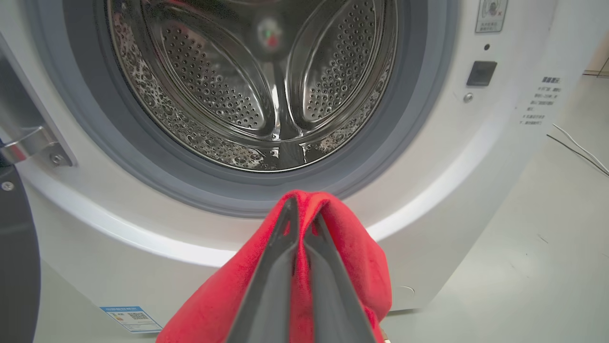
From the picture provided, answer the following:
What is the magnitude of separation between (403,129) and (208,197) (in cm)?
19.3

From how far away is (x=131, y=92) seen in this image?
22.5 centimetres

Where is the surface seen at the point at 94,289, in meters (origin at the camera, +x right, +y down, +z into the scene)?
(-0.277, 0.140, 0.294)

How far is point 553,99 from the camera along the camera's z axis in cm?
17.0

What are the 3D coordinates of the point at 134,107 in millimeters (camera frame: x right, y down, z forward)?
(-167, -75, 223)

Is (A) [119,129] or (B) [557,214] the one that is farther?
(B) [557,214]

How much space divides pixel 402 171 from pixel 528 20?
139mm

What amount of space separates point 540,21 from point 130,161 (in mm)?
328

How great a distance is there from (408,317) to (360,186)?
422mm

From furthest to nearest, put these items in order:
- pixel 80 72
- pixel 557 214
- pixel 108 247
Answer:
pixel 557 214, pixel 108 247, pixel 80 72

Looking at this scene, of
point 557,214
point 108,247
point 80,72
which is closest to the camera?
point 80,72

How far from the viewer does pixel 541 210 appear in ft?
2.351

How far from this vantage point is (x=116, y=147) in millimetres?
190

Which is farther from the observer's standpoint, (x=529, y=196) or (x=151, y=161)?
(x=529, y=196)

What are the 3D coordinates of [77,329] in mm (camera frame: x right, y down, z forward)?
(-357, 230, 342)

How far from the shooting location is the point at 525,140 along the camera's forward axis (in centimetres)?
19.3

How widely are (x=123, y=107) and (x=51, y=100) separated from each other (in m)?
0.051

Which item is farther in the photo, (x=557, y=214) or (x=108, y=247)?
(x=557, y=214)

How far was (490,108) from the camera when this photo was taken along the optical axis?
0.186 meters

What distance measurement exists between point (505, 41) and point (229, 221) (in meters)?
0.283

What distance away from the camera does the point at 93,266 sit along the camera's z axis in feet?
0.851

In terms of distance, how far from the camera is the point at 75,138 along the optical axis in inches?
7.25

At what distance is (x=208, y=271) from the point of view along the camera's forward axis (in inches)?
11.12
